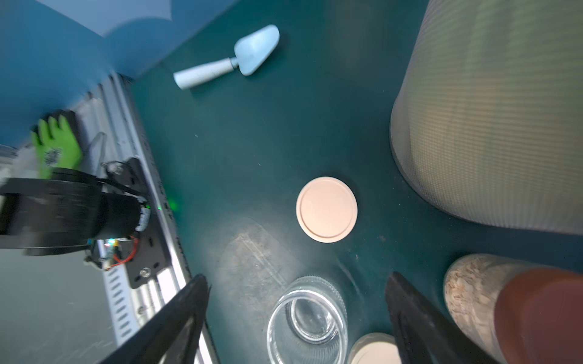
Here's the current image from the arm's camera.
teleop here, will the beige lid at (326, 209) fit between the pads at 10 centimeters open? (yes/no) yes
How far back from the lens is the beige lid at (326, 209)? 27.1 centimeters
